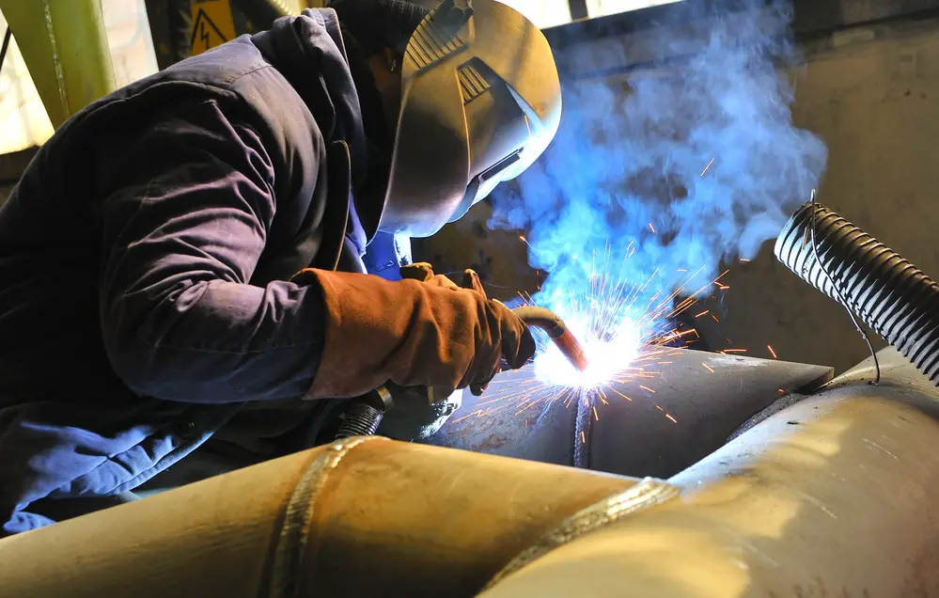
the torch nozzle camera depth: 1.361 meters
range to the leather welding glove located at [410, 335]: 1.029 meters
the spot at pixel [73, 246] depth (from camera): 1.047 meters
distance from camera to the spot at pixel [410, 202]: 1.312 meters
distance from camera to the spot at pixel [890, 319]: 1.118 meters
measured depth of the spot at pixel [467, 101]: 1.265 meters
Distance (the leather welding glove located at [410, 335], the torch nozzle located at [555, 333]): 0.390 meters
